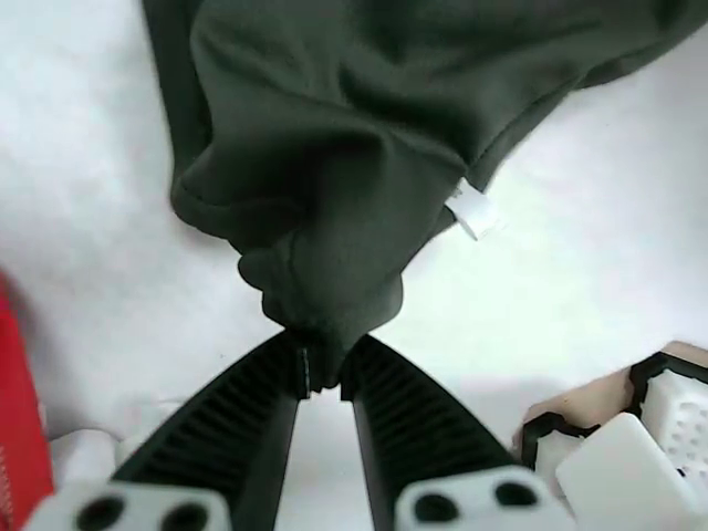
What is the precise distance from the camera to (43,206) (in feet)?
0.541

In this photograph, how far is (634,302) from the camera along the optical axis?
0.203 metres

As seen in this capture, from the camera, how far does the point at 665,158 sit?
0.175 metres

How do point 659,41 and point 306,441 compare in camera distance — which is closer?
point 659,41

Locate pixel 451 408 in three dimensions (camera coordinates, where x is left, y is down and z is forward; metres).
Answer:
(-0.019, 0.028, 0.098)

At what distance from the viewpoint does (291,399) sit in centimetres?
11.4

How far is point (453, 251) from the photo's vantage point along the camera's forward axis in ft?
0.610

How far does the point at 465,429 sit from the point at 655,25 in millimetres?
142

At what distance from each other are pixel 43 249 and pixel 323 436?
0.134m

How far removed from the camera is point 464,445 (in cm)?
8.7

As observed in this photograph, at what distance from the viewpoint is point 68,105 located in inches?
5.95

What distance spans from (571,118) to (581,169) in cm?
1.9

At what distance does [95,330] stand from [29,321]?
0.076 feet

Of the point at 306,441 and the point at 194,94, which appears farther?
the point at 306,441

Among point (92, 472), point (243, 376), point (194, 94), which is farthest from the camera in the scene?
point (92, 472)

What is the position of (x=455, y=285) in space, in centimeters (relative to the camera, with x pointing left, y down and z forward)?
(-3.9, 0.8, 19.3)

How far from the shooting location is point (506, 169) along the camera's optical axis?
6.79 inches

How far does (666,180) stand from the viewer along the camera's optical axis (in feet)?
0.588

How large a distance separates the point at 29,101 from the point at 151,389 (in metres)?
0.114

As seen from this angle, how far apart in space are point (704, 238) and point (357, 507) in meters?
0.193

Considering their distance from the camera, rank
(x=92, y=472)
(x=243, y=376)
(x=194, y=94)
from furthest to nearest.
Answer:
(x=92, y=472) > (x=194, y=94) > (x=243, y=376)

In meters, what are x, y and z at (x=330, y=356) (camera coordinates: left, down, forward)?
(0.006, 0.024, 0.130)
